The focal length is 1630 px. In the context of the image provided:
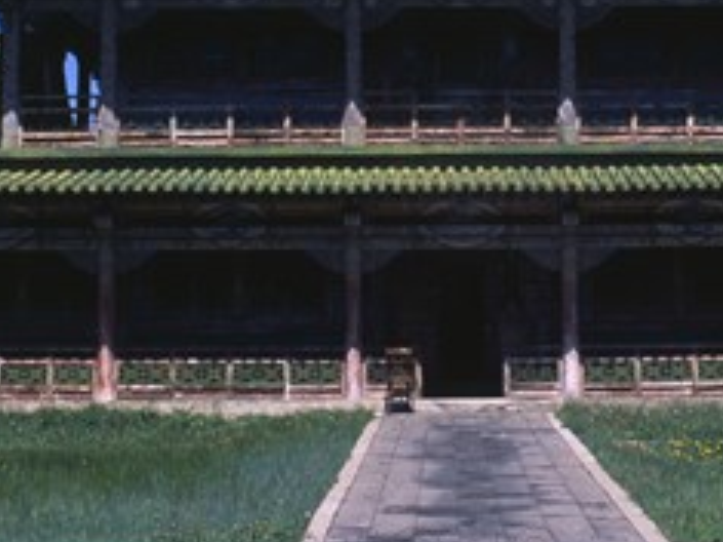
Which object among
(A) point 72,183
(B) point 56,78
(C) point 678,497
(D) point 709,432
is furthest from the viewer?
(B) point 56,78

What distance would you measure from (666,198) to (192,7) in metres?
9.24

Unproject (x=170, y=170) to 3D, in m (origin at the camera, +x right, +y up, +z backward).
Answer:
(-3.36, 1.77, -28.94)

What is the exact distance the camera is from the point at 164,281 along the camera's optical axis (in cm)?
3069

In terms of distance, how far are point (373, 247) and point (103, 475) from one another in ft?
33.7

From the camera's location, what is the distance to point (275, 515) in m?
15.3

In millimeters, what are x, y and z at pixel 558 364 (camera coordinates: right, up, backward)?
(3442, -1633, -28567)

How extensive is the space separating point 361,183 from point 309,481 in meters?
10.4

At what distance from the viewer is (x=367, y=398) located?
28521 mm

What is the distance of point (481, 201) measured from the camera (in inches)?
1115

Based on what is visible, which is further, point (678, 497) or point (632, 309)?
point (632, 309)

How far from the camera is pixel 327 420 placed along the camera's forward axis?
1036 inches

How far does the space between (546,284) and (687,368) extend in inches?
130

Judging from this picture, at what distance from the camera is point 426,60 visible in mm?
31177

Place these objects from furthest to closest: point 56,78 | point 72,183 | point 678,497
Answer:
point 56,78, point 72,183, point 678,497

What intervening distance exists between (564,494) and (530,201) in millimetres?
11638

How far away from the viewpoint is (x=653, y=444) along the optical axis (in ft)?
71.7

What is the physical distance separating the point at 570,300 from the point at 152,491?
41.3ft

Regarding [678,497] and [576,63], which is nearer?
[678,497]

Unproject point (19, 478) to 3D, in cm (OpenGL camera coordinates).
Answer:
(-388, -235, -1903)

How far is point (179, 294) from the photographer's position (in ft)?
101

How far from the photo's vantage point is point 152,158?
29427 mm

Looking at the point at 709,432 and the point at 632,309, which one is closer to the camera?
the point at 709,432
